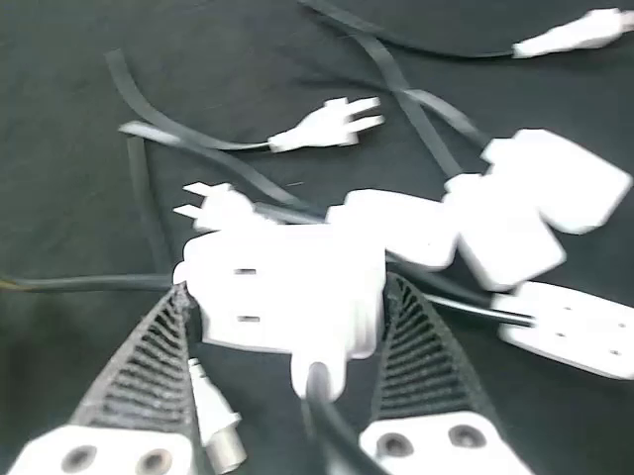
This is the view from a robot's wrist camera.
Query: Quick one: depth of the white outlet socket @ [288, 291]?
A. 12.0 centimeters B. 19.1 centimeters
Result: A. 12.0 centimeters
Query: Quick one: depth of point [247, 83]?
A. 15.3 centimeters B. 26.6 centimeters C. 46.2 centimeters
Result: B. 26.6 centimeters
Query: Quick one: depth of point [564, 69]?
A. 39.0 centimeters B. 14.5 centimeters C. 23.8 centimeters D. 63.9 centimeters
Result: C. 23.8 centimeters
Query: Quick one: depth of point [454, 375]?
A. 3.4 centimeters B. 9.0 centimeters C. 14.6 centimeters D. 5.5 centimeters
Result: B. 9.0 centimeters
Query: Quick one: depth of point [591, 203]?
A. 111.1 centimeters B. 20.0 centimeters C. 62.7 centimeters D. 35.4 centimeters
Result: B. 20.0 centimeters
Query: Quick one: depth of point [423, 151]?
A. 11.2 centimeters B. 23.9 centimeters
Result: B. 23.9 centimeters
